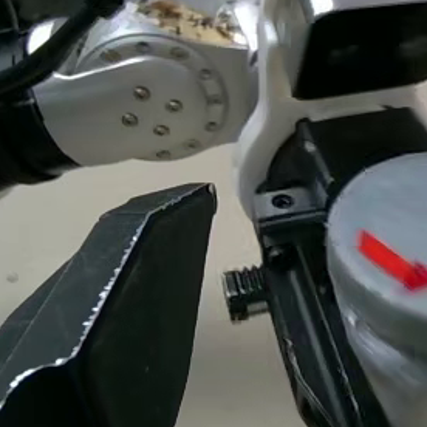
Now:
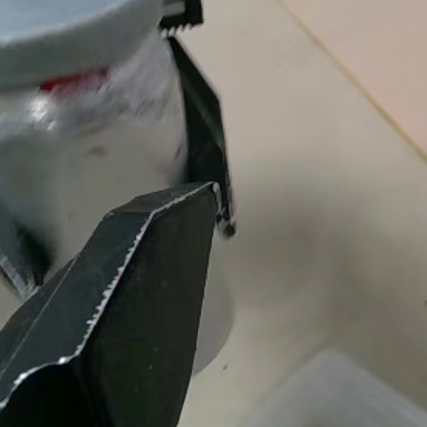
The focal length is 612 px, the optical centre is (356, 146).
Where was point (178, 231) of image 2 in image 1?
on the gripper
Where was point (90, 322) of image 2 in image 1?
on the gripper
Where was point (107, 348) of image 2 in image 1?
on the gripper
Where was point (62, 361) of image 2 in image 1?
on the gripper
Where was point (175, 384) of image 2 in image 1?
on the gripper
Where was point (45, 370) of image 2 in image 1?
on the gripper
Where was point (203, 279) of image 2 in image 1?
on the gripper
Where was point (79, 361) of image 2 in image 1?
on the gripper
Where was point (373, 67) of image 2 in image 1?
out of view
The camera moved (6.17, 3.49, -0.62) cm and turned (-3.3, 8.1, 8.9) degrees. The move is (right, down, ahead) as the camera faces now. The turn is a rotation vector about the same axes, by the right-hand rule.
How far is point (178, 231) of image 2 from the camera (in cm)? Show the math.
Match in image 1: it moves with the camera, so can't triangulate
Estimated depth ≈ 8.3 cm
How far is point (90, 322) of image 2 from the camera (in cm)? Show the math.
Match in image 1: it moves with the camera, so can't triangulate
Estimated depth ≈ 6.0 cm
